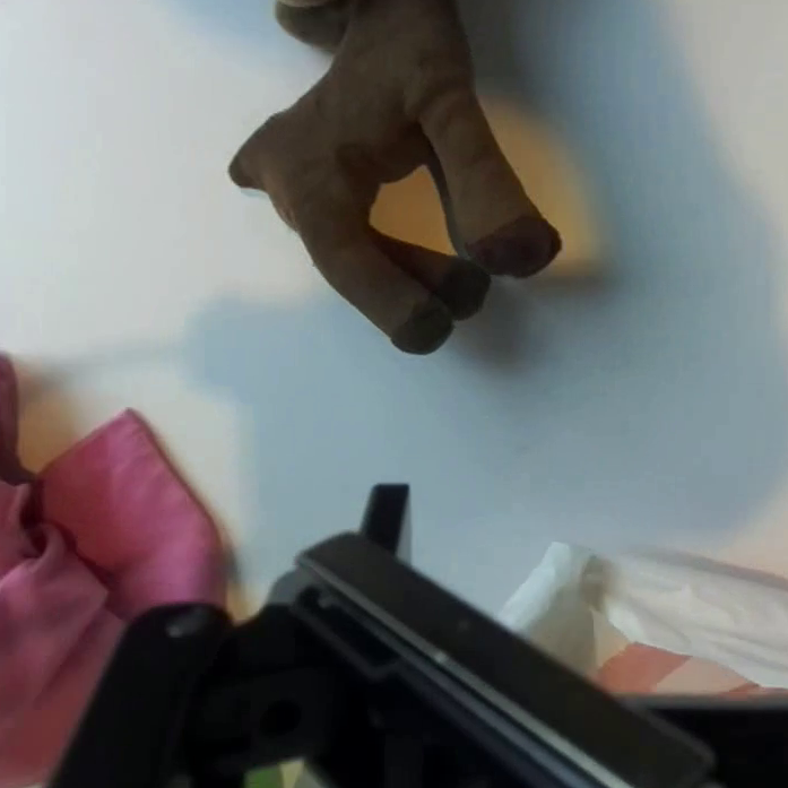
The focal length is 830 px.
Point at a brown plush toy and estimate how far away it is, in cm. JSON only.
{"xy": [388, 118], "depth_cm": 32.4}
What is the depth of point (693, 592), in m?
0.349
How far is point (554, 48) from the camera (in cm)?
37.5
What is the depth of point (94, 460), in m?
0.383
